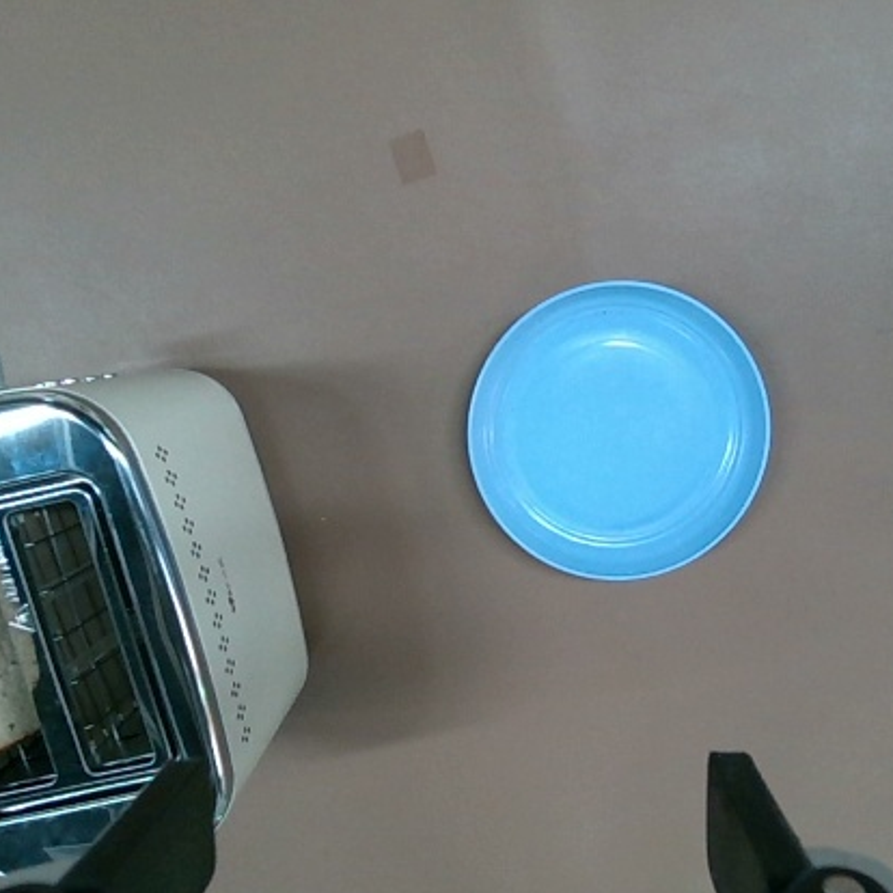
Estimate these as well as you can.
**Question:** Is the blue plate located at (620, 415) still farther away than 900mm along the line the tool tip is pointing?
**Answer:** No.

**Question:** Which way and how far, on each of its three axes, should the hand travel to reach the toaster? Measure in mm.
**Answer:** 184mm to the left, 21mm up and 235mm forward.

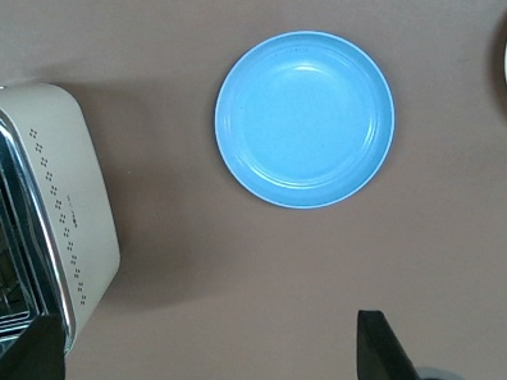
**Question:** Is the blue plate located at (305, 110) still farther away than 900mm along the line the tool tip is pointing?
**Answer:** No.

**Question:** Which way and how far, on each of its three axes, should the hand travel to reach the toaster? Measure in mm.
**Answer:** 184mm to the left, 21mm up and 236mm forward.

